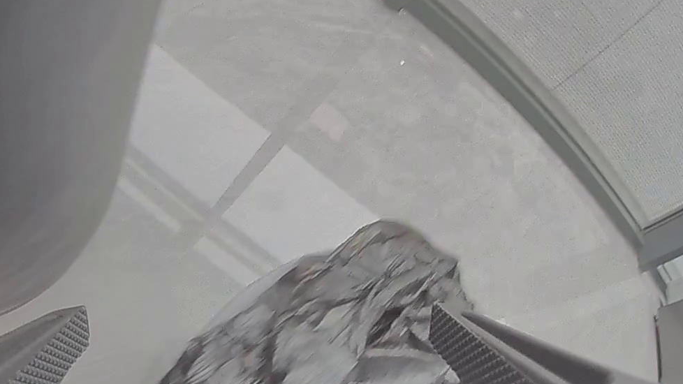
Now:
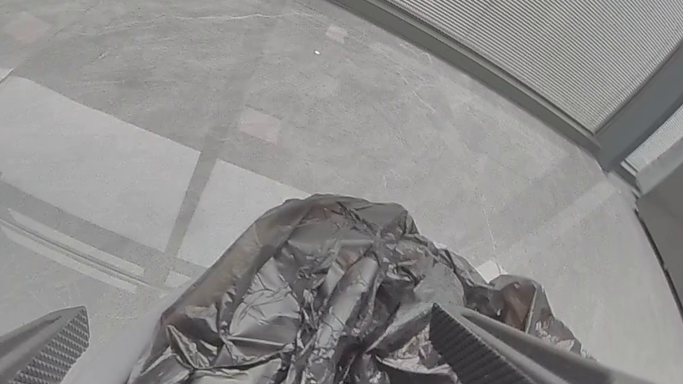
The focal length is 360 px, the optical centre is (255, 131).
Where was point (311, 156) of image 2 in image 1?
[380, 174]
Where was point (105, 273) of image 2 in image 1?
[199, 221]
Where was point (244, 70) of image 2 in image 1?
[343, 81]
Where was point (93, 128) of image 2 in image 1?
[211, 101]
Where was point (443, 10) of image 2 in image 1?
[537, 68]
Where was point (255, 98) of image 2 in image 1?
[347, 109]
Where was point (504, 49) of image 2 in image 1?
[583, 121]
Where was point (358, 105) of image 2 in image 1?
[432, 139]
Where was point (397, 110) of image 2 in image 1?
[465, 153]
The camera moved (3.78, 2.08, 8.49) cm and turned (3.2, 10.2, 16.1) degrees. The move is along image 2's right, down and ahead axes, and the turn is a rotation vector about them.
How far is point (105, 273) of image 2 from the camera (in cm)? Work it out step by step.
In image 1: (199, 221)
Lens distortion: too large to triangulate
Depth ~ 30.7 cm
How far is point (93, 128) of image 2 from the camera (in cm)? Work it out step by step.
In image 1: (211, 101)
Lens distortion: too large to triangulate
Depth ~ 41.2 cm
